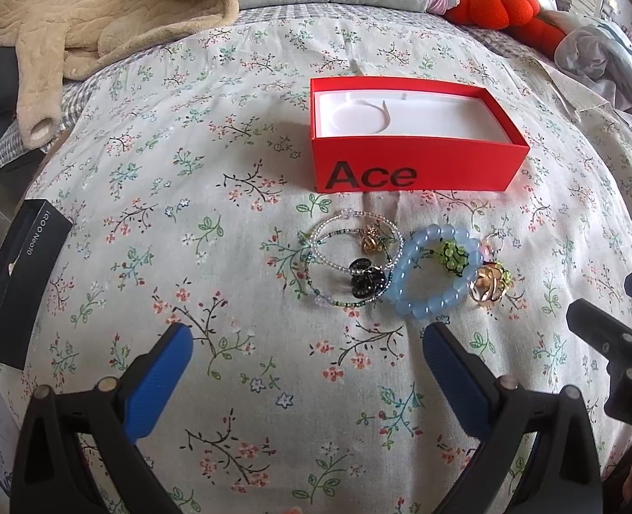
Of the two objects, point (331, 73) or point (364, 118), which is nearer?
point (364, 118)

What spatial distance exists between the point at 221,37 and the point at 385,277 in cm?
47.3

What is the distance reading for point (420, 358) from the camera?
0.15 m

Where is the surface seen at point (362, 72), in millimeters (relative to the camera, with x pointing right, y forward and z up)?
(66, 308, 250)

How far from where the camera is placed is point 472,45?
0.34 meters

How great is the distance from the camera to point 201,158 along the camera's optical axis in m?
0.24

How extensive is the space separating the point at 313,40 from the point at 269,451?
1.661 ft

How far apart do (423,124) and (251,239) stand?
17.0 centimetres

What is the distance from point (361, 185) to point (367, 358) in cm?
12.8

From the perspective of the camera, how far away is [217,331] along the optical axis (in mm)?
164

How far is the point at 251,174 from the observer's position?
0.22 meters

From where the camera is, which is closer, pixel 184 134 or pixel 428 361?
pixel 428 361

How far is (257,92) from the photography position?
297 mm

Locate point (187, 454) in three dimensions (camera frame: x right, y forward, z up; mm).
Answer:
(-76, 120, -121)

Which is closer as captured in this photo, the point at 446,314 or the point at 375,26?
the point at 446,314

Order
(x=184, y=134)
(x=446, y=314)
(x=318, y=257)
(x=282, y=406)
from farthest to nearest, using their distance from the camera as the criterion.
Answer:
(x=184, y=134) > (x=318, y=257) > (x=446, y=314) > (x=282, y=406)

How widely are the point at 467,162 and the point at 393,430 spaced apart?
0.19m

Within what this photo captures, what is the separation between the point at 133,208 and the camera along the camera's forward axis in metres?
0.21

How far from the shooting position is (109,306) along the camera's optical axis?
0.17 m

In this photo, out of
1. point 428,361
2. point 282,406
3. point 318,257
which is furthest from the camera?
point 318,257

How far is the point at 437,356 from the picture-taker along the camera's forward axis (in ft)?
0.32

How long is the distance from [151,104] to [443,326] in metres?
0.44

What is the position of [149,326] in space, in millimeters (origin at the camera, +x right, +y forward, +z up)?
(-115, 161, -50)
